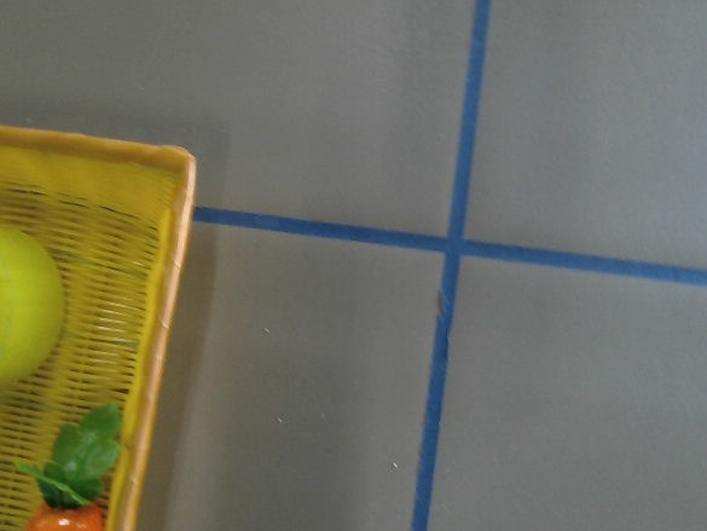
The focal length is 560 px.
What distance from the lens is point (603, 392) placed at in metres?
0.35

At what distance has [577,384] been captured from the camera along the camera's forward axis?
1.144 ft

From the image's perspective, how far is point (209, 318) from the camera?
0.37 meters

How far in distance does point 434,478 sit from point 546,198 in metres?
0.19

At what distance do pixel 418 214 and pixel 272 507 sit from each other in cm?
21.0

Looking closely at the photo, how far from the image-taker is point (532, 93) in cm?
36.3

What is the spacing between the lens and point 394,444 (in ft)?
1.16

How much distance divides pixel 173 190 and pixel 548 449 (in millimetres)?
274

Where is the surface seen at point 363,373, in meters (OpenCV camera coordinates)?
(0.006, 0.069, 0.359)

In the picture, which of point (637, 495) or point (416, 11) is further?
point (416, 11)

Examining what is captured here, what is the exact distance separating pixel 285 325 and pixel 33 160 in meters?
0.18

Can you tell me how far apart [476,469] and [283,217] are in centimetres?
20.4

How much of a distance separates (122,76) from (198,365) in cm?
20.5

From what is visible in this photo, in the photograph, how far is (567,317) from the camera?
0.35 m

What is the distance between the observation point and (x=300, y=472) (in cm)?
35.7

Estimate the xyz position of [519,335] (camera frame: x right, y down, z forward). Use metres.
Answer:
(0.105, 0.045, 0.354)

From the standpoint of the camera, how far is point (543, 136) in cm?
36.1

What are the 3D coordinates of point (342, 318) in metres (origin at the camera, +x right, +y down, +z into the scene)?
(-0.007, 0.035, 0.363)

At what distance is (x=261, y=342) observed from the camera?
0.36 meters

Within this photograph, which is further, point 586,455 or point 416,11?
point 416,11
